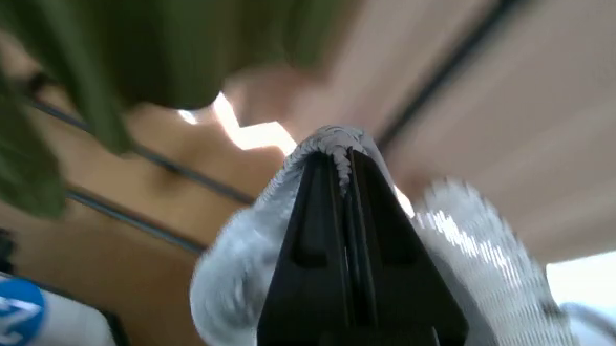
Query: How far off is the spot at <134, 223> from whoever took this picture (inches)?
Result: about 30 inches
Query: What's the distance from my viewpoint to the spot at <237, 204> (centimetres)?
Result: about 83 centimetres
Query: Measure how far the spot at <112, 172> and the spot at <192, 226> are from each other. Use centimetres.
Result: about 22 centimetres
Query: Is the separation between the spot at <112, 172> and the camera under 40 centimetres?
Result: no
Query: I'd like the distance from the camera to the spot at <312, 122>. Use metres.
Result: about 0.84 metres
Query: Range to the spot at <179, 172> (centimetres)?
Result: about 81 centimetres
